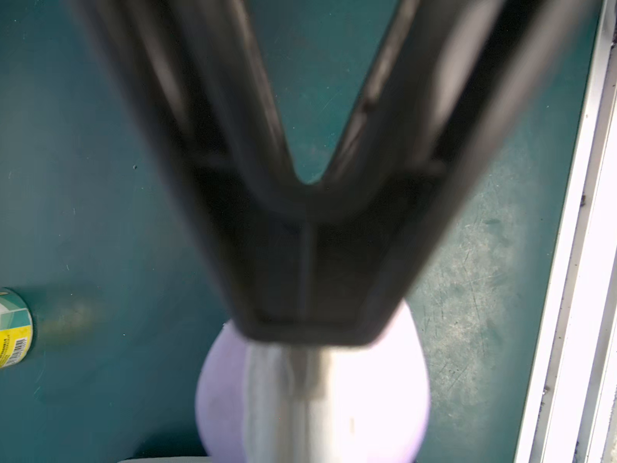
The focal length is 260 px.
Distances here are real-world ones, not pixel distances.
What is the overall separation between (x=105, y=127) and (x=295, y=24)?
0.680ft

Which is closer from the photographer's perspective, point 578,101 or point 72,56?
point 578,101

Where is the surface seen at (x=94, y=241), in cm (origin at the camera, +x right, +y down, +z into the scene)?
(-21.6, 1.0, 26.6)

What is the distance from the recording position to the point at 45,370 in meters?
0.271

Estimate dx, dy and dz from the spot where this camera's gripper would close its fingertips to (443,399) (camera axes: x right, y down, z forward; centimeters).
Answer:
(11.2, 7.7, 11.6)

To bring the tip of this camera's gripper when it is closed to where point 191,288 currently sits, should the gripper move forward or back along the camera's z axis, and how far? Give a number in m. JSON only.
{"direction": "forward", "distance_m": 0.155}

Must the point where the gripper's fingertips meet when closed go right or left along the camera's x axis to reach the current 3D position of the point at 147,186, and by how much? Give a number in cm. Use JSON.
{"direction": "left", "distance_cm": 15.9}

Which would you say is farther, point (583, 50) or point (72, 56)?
point (72, 56)

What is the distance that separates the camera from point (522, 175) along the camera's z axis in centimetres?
20.8

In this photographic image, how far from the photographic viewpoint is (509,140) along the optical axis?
211 millimetres

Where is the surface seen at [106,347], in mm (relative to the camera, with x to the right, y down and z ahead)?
(-205, 111, 260)

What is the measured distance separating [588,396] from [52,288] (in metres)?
0.501

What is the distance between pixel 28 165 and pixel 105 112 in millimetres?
104

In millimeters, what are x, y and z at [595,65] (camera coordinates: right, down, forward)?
(222, -120, 203)

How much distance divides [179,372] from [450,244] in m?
0.273

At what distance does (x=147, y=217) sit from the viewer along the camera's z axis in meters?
0.257

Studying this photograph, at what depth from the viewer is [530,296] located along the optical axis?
203 millimetres

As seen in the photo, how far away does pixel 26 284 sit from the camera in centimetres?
27.8

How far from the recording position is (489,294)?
0.207 m

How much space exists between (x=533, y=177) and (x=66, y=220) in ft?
1.433

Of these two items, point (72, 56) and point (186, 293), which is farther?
point (72, 56)

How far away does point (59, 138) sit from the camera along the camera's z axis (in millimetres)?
277

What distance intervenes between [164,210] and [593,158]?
36.6cm

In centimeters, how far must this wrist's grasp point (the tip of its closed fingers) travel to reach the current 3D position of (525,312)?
20.6

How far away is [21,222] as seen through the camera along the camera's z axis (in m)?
0.282
